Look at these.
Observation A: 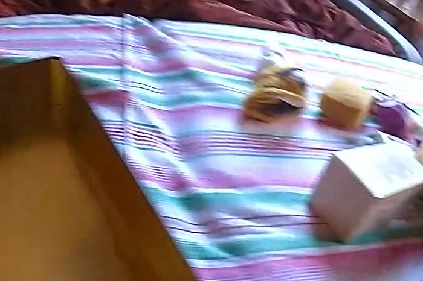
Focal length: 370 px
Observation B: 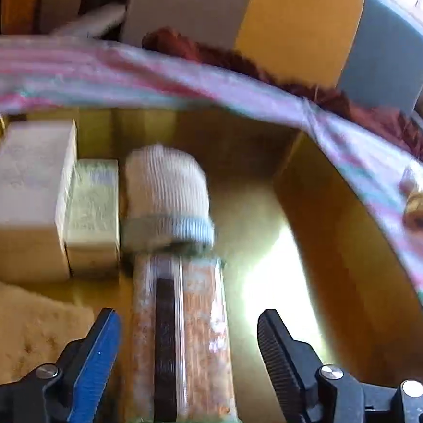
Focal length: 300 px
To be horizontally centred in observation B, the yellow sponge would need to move right.
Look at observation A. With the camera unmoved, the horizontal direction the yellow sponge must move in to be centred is left.
